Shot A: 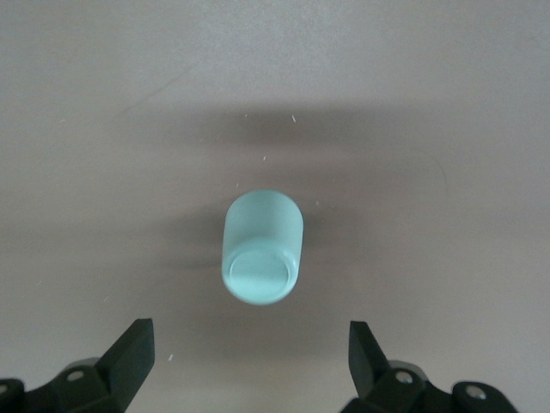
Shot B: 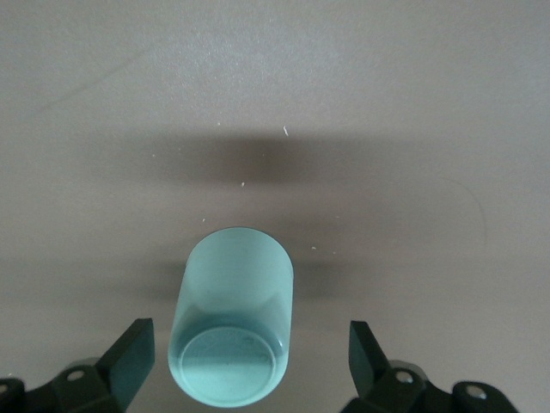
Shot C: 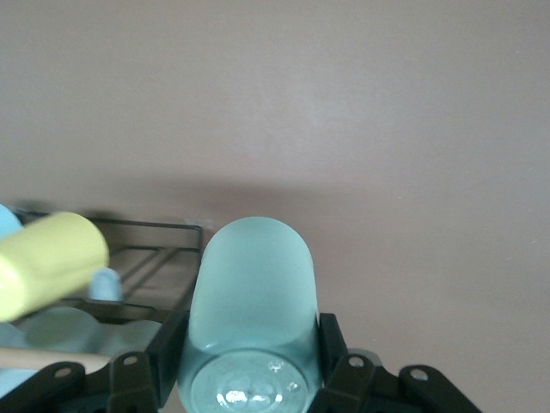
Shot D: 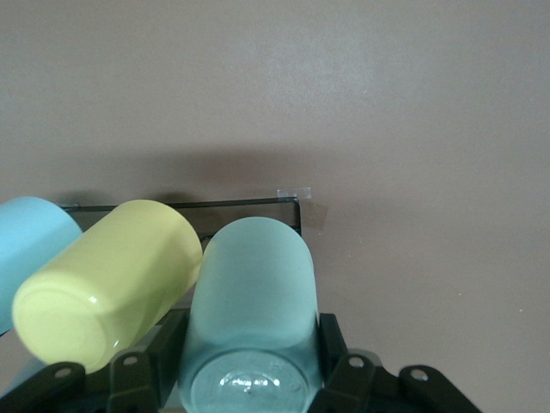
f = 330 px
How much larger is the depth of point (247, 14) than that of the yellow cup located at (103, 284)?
It's 10.6 centimetres deeper.

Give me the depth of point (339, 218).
It's about 30.6 centimetres away.

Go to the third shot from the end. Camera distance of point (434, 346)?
Roughly 25.2 centimetres from the viewpoint.

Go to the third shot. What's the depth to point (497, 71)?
Approximately 36.2 centimetres.

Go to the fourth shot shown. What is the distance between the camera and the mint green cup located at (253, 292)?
It's 13.8 centimetres away.

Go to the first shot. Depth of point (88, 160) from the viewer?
Roughly 29.3 centimetres.

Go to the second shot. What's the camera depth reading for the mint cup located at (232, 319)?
It's 14.6 centimetres away.

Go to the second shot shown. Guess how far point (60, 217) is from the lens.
About 21.0 centimetres.

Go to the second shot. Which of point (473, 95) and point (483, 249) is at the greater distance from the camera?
I'd go with point (483, 249).

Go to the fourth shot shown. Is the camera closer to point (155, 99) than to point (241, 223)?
No.

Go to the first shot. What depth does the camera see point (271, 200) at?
Estimated at 29.5 centimetres.

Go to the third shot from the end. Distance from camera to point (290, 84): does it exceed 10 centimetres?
Yes.

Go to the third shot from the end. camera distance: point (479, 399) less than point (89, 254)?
Yes.

